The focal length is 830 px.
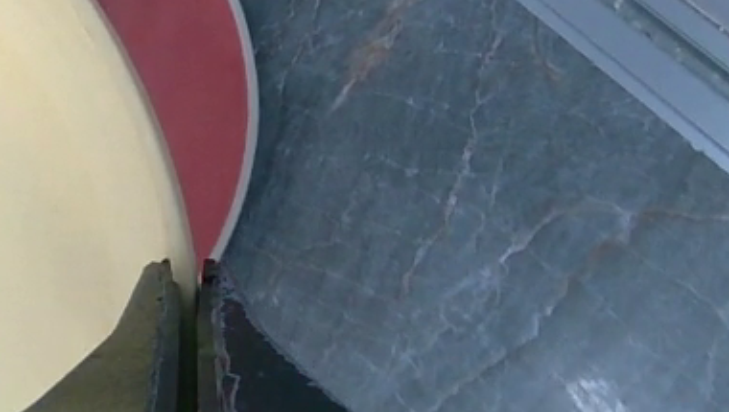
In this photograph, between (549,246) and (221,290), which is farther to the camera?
(549,246)

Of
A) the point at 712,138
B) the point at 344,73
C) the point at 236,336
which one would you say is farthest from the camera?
the point at 344,73

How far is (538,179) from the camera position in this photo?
289 mm

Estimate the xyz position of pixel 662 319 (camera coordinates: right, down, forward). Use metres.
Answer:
(0.089, 0.035, 0.278)

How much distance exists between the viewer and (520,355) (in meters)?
0.283

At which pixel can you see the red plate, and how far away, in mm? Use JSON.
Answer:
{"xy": [158, 33], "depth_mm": 294}

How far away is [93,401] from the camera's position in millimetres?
81

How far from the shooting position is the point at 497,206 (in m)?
0.290

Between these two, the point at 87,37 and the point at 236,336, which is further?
the point at 87,37

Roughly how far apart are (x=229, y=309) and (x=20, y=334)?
76 millimetres

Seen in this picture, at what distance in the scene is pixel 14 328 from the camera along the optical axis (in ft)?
0.550

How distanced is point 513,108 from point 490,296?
63 mm

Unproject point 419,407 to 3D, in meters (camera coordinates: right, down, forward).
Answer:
(0.017, 0.067, 0.287)

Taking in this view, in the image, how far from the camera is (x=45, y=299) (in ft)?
0.537

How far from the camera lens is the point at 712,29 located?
11.22 inches

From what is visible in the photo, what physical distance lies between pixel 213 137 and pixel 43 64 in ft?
0.440

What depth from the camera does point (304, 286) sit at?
298 mm

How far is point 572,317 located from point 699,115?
74 mm
